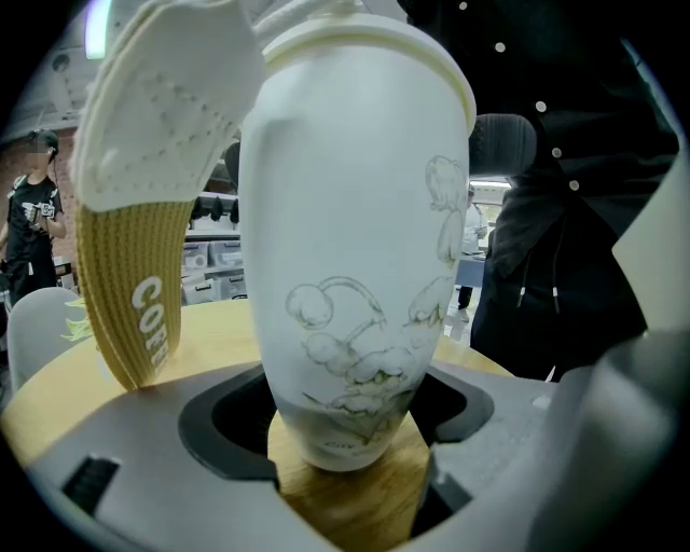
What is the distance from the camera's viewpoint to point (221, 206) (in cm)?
151.1

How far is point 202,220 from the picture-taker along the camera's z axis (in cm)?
141.9

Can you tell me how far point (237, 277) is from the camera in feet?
6.19

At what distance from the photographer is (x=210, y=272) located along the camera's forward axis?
5.085ft
